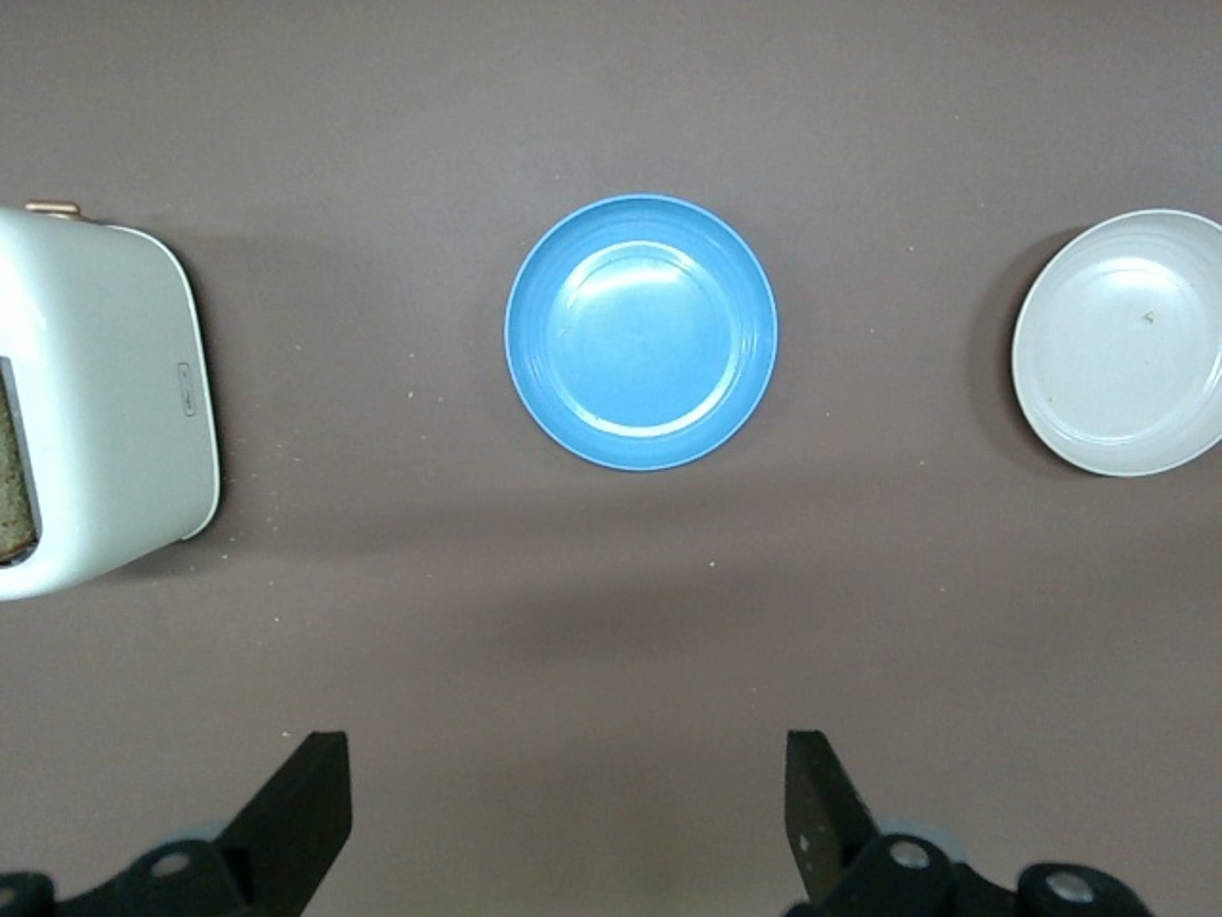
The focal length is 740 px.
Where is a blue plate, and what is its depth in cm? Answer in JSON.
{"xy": [642, 310], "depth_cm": 55.3}
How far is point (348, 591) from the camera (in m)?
0.593
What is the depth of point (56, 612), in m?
0.590
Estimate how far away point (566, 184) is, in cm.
54.3
